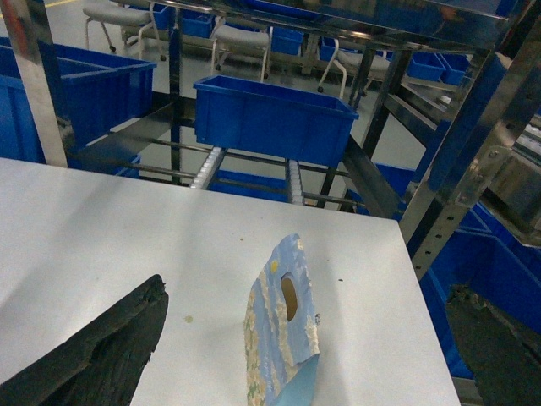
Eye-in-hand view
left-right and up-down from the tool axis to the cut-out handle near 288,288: 0.001 m to the left, 0.134 m down
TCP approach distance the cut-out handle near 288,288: 0.139 m
